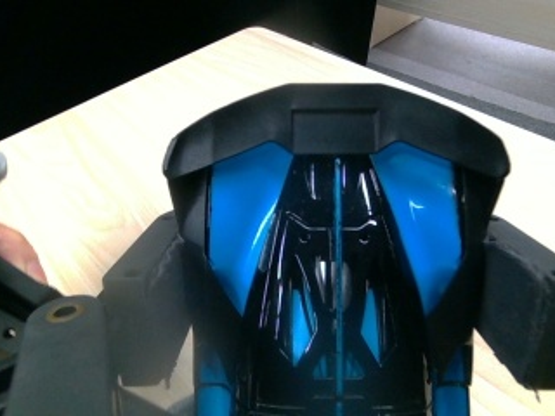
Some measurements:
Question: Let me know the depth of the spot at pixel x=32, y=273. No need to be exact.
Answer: 137 mm

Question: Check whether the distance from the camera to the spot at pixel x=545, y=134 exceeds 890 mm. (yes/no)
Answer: yes

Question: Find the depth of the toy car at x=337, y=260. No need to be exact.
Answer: 72 mm

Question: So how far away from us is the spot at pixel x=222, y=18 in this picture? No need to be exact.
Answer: 983 mm

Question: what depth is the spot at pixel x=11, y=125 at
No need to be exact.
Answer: 779 mm

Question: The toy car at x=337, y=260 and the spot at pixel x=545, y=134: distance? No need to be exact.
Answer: 1643 mm

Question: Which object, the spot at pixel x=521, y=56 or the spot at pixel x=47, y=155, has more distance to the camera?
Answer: the spot at pixel x=521, y=56

